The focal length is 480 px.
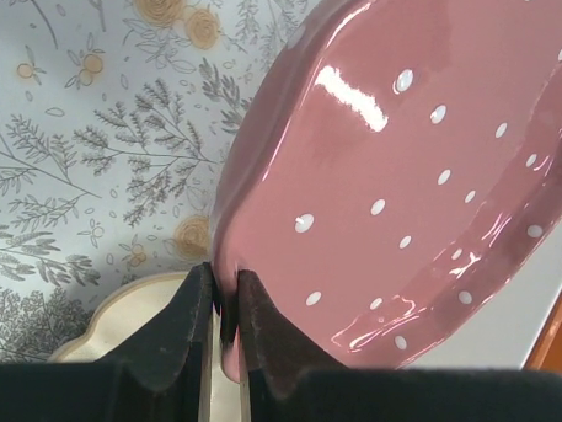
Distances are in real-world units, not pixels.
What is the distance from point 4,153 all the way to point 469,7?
253 millimetres

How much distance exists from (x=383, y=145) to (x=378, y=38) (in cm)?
3.6

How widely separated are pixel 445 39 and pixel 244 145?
0.068 meters

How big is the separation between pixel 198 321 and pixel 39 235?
0.246m

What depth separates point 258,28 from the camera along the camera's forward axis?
38.0cm

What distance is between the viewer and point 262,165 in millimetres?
122

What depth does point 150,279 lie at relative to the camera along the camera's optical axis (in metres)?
0.328

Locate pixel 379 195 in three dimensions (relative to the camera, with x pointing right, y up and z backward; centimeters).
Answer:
(3.3, 0.5, -16.9)

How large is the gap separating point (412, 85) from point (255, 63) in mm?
260

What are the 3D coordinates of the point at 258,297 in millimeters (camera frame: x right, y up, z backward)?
(-5, -20, -114)

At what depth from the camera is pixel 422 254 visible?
21.6cm

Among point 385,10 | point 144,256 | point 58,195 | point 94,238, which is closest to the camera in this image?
point 385,10

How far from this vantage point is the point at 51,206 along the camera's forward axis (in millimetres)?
299

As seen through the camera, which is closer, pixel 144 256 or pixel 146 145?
pixel 146 145

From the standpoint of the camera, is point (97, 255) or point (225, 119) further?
point (225, 119)

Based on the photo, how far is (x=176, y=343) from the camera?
8.3cm

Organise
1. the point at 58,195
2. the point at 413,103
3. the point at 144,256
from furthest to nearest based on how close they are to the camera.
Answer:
the point at 144,256 → the point at 58,195 → the point at 413,103

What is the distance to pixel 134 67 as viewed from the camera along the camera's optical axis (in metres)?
0.315

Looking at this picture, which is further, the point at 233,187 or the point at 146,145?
the point at 146,145

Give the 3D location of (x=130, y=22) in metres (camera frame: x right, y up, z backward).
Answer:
(-0.097, 0.122, -0.306)

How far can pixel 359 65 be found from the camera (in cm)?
13.0

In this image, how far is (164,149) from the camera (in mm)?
348

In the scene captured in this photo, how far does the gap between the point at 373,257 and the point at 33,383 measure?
0.553ft
